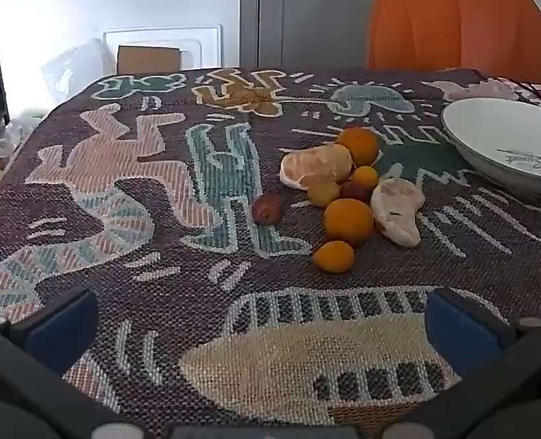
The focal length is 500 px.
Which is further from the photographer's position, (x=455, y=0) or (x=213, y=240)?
(x=455, y=0)

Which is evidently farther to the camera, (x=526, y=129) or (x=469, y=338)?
(x=526, y=129)

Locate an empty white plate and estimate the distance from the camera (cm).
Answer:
(530, 146), 52.1 cm

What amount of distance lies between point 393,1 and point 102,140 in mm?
685

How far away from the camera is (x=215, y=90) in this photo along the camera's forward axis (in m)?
0.639

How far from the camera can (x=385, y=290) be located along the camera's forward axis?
0.337 meters

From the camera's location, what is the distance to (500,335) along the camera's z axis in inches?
3.92

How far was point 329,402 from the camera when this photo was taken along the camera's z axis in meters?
0.260

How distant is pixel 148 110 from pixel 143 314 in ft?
1.136

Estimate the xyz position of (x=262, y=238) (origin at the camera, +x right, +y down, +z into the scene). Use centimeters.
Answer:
(-0.6, 1.4, 38.5)

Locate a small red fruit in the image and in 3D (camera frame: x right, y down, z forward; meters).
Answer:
(268, 207), at (-0.002, -0.009, 0.391)

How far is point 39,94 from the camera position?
186.6 cm

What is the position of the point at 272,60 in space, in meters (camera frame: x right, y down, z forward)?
(0.009, -0.632, 1.906)

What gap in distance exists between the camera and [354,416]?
25.2 centimetres

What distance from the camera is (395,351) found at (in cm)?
29.1

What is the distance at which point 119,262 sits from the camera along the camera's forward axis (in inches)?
13.62

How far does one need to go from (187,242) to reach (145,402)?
0.475 ft

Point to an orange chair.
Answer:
(463,26)

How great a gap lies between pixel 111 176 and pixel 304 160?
0.180 meters

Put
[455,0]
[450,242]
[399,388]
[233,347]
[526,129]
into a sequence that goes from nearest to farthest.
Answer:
[399,388] < [233,347] < [450,242] < [526,129] < [455,0]
